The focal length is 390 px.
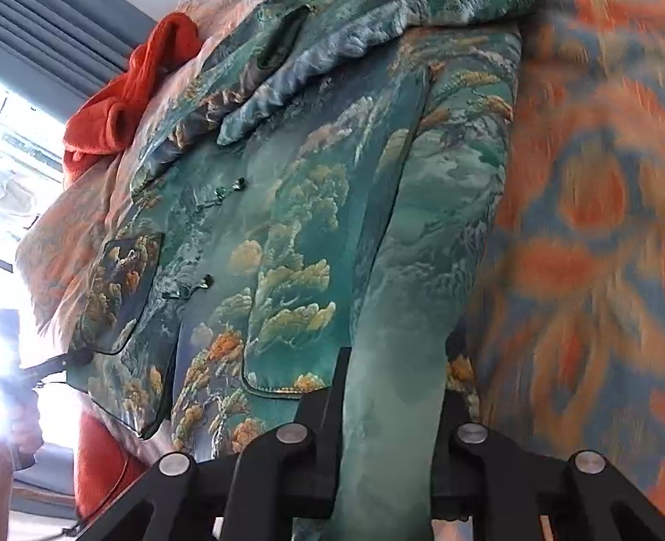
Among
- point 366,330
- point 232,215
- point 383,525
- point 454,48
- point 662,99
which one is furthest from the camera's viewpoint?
point 232,215

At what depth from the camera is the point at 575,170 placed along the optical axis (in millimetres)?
156

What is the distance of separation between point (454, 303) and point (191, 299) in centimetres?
23.1

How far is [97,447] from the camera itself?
1.645 ft

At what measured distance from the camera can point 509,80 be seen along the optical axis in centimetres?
16.9

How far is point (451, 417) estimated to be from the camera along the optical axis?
87 mm

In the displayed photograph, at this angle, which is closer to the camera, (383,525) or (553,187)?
(383,525)

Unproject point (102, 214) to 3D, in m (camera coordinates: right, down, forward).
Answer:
(-0.505, -0.114, 0.731)

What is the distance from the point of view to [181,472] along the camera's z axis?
0.229 feet

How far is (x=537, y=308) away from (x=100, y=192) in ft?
3.03

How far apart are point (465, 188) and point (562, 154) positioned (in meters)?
0.08

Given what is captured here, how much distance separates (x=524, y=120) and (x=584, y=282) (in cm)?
10.1

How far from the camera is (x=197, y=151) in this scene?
412 millimetres

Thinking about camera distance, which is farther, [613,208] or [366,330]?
[613,208]

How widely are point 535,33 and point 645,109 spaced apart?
0.332 feet

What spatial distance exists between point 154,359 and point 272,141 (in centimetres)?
20.1

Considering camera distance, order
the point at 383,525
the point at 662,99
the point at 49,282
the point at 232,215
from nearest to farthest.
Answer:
1. the point at 383,525
2. the point at 662,99
3. the point at 232,215
4. the point at 49,282

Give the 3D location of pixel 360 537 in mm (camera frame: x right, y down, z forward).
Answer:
(4, 55, 66)

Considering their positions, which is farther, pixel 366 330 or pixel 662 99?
pixel 662 99

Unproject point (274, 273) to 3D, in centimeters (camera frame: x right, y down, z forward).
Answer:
(-3.3, 0.2, 21.8)

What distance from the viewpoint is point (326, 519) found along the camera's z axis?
7.1cm

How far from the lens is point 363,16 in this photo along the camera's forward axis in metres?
0.25

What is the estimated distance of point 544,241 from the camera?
157 mm
